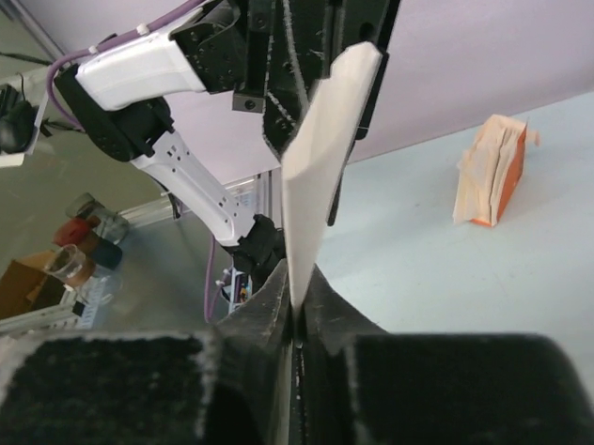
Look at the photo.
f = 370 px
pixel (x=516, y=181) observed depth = 64.2 cm
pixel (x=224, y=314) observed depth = 69.9 cm
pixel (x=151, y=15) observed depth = 65.7 cm
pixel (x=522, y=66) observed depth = 74.9 cm
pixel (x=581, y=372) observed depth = 44.8 cm
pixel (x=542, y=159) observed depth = 67.0 cm
